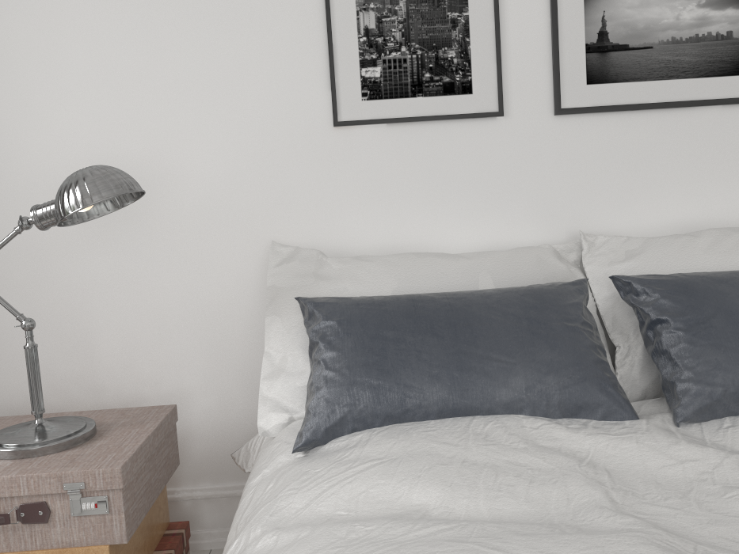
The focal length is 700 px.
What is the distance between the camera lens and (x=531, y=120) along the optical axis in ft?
7.41

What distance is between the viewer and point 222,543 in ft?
7.71

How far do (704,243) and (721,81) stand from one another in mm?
595

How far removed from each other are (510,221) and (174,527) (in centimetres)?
141

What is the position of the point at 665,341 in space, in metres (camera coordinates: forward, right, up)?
(1.77, 0.75, -0.16)

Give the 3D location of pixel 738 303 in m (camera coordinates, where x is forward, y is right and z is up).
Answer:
(1.77, 0.93, -0.07)

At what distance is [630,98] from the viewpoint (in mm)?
2251

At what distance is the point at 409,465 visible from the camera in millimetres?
1454

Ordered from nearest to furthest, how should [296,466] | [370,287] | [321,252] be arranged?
[296,466], [370,287], [321,252]

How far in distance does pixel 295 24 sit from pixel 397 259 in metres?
0.82

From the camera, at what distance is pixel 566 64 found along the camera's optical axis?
7.33 feet

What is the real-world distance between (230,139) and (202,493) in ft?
3.84

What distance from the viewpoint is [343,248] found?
7.49 feet

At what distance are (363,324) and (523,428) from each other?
465mm

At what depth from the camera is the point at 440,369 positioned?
1663mm

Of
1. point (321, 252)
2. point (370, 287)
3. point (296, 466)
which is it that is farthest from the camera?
point (321, 252)

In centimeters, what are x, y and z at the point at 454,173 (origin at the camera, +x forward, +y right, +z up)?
(227, 27, 33)

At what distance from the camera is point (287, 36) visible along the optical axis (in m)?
2.21

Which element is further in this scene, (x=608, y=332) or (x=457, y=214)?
(x=457, y=214)

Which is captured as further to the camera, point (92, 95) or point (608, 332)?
point (92, 95)

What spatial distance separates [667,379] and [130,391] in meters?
1.63

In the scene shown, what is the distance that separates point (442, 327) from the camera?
5.74 ft
